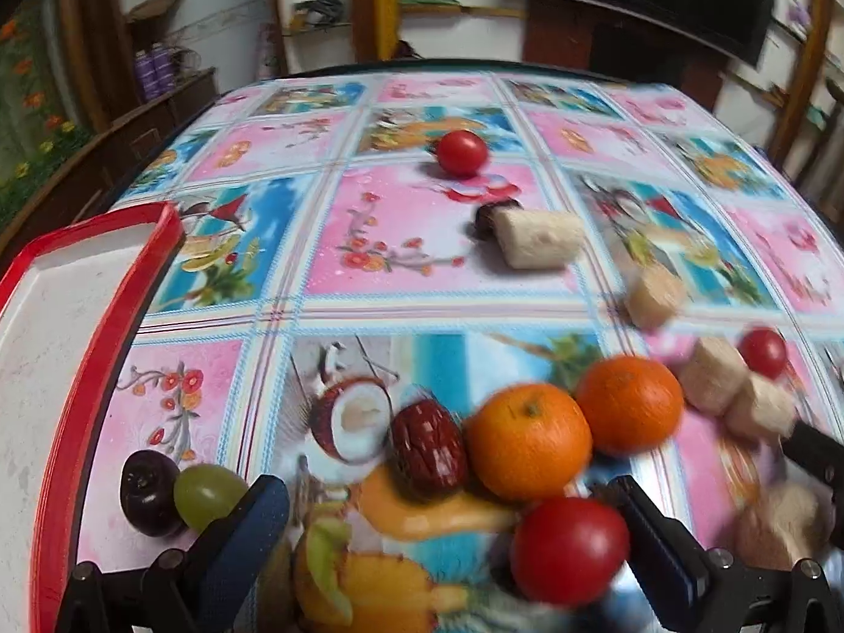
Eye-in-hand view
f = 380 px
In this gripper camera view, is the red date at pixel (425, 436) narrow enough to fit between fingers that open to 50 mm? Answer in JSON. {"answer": true}
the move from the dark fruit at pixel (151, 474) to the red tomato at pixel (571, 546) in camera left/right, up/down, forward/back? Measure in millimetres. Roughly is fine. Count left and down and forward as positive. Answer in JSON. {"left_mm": -127, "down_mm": 9, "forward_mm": -10}
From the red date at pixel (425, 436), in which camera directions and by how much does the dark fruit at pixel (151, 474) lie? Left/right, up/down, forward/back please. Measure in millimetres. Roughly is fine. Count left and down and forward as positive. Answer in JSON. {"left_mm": 90, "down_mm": 15, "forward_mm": -14}
